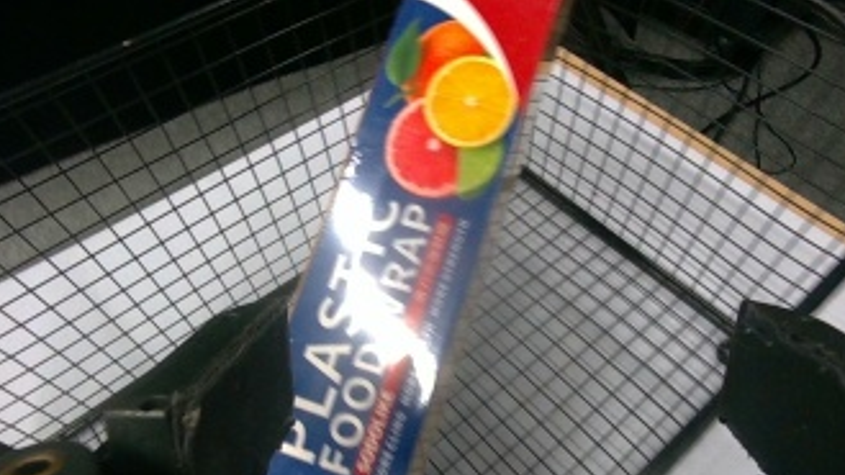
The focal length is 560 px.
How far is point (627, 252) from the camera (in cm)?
32.8
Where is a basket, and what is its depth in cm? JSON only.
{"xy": [625, 240], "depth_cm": 33.7}
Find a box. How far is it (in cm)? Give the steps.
Position in the image: (404, 293)
Opposite edges: (304, 275), (454, 320)
Size in pixels = sqrt((454 - 304)^2 + (320 - 275)^2) = 157 px
Real size ≈ 4.8 cm
Depth = focal length * real size / size in pixels = 560 * 4.8 / 157 = 17.1 cm
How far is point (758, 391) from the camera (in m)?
0.08
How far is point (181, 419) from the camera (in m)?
0.06
